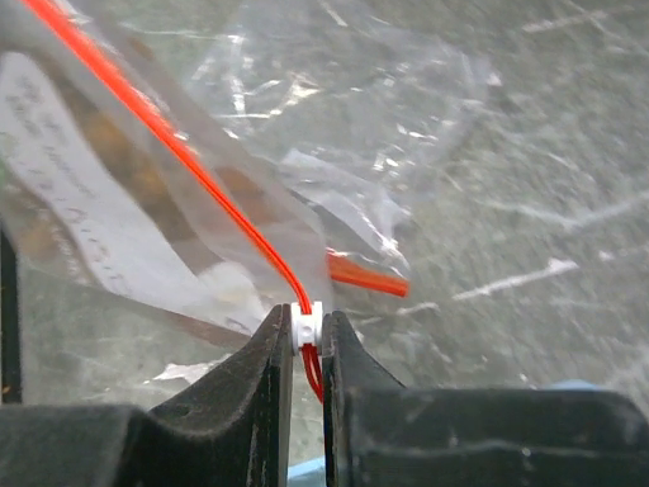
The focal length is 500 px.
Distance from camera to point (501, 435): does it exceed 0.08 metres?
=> no
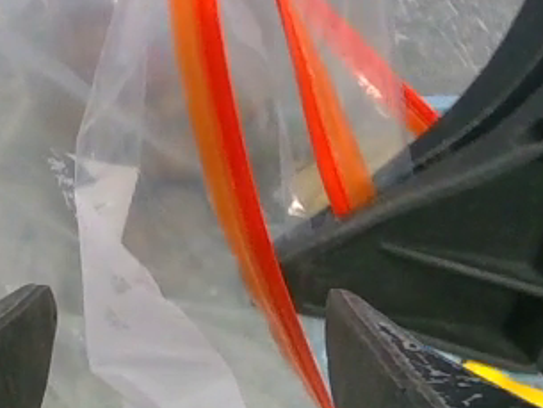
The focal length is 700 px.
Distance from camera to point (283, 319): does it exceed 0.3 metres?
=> no
